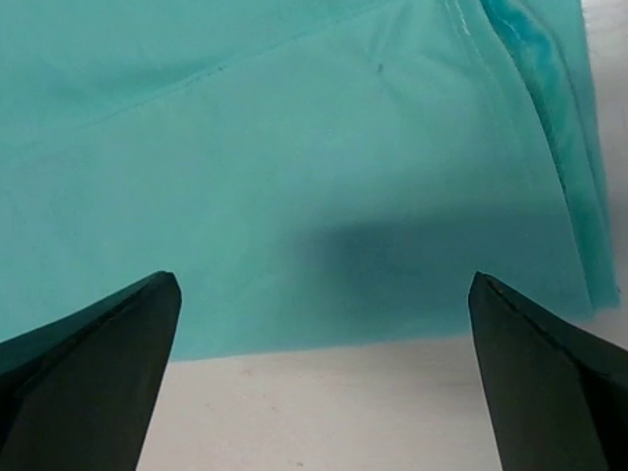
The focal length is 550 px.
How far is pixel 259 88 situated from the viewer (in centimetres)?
21.2

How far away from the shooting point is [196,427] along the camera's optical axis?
0.913 ft

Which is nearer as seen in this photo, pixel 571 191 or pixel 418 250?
pixel 571 191

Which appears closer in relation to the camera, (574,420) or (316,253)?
(574,420)

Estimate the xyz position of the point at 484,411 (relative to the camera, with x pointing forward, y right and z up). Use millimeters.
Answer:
(222, 70, -73)

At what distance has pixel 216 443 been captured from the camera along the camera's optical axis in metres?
0.277

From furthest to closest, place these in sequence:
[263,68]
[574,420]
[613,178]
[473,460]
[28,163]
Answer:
[28,163] → [473,460] → [263,68] → [613,178] → [574,420]

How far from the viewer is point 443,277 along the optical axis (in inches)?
8.27

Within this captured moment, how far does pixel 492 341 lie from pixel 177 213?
158mm

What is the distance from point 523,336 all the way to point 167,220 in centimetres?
17.7

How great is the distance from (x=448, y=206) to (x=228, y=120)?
0.093 meters

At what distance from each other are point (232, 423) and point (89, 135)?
0.493 ft

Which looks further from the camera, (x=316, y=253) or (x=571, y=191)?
(x=316, y=253)

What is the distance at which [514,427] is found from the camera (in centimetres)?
11.1

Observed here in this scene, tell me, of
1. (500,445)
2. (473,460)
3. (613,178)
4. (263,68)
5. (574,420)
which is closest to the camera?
(574,420)

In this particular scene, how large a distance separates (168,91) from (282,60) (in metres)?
0.052

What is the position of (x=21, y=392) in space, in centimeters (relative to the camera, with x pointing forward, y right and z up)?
(8.1, -4.2, -2.3)

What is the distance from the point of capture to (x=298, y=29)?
0.200 m

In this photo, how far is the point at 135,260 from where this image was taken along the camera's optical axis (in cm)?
25.8

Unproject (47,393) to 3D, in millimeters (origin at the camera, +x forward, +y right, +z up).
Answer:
(88, -42, -25)

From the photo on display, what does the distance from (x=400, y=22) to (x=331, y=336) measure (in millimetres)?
129

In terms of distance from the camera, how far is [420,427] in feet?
0.769

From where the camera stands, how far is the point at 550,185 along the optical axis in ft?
0.611
